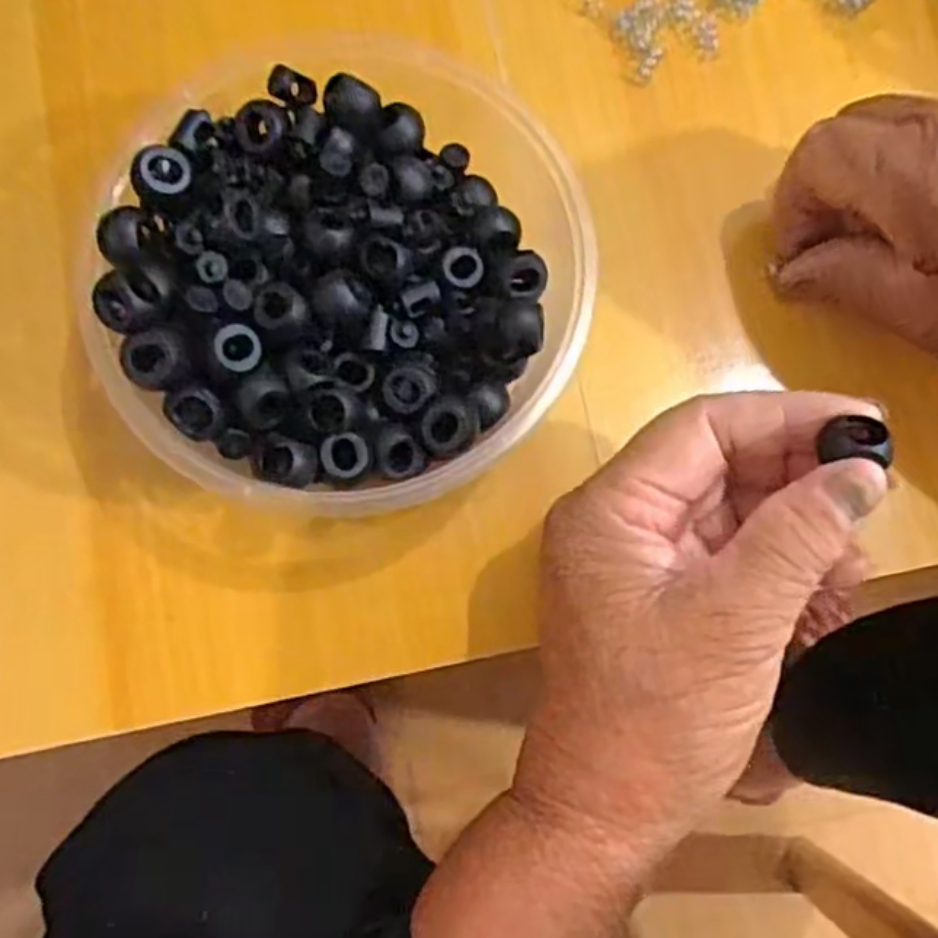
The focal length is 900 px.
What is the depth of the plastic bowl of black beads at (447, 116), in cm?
28.1
